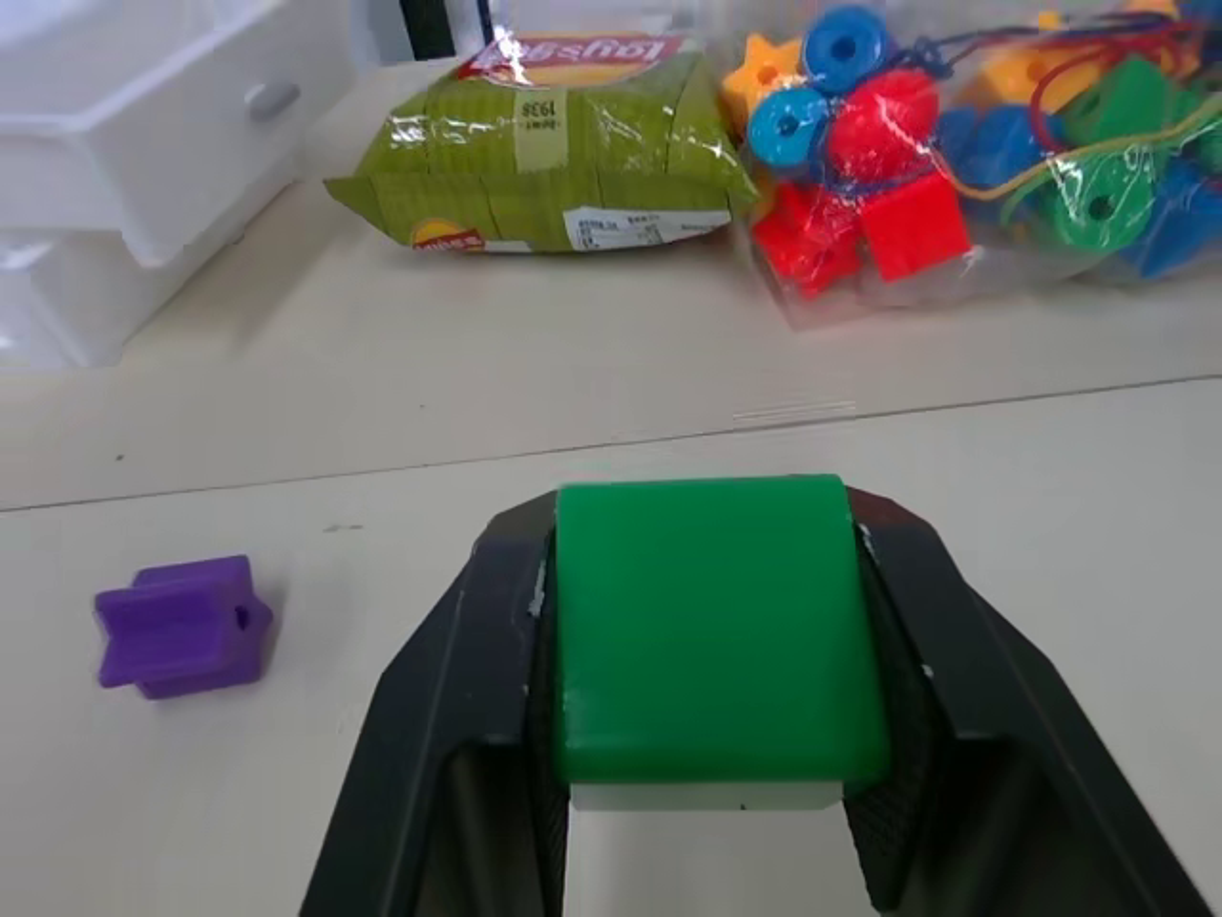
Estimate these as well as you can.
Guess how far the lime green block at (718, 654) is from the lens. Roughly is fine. 3 inches
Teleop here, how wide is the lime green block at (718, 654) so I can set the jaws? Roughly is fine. 1 inch
